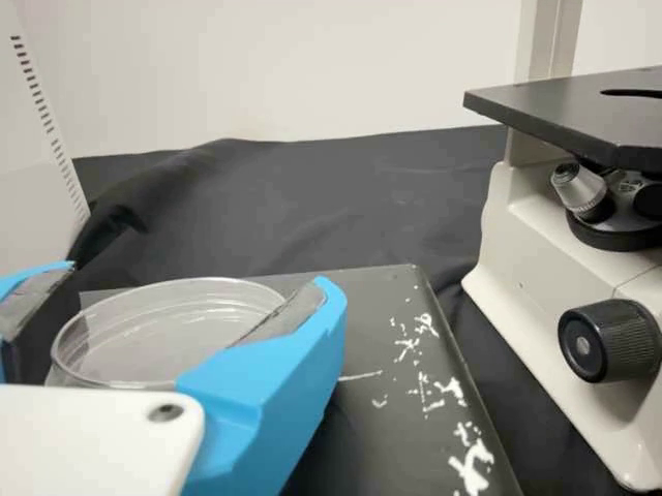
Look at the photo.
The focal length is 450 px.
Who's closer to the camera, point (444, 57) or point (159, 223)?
point (159, 223)

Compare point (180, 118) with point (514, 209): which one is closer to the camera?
point (514, 209)

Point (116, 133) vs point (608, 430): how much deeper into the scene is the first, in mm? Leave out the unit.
723

